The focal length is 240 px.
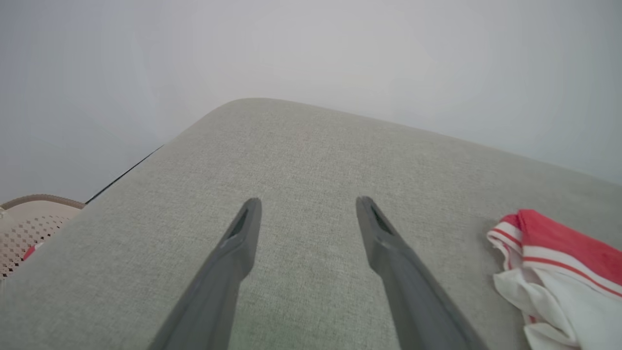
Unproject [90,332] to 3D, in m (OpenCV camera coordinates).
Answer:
(-0.137, 0.104, 0.139)

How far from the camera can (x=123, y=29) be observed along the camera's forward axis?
569 millimetres

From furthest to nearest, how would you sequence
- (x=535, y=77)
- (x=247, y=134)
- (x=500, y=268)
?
(x=535, y=77) → (x=247, y=134) → (x=500, y=268)

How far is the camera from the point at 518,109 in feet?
1.622

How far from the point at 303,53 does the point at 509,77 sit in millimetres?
427

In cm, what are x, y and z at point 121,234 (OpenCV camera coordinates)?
(-15.8, 5.6, 19.6)

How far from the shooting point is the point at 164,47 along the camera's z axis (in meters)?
0.585

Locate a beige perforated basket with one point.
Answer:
(29, 224)

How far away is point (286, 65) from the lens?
0.543 meters

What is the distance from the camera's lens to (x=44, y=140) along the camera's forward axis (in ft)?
1.665

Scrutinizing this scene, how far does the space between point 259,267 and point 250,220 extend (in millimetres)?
109

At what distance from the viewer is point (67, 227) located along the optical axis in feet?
0.656

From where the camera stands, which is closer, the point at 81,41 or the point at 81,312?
the point at 81,312

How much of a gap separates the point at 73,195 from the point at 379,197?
2.538 feet

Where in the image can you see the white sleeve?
(559,287)

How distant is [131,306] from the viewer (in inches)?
6.03

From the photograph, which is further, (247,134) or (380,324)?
(247,134)

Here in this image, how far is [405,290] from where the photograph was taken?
0.210 ft

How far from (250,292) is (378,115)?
19.34 inches
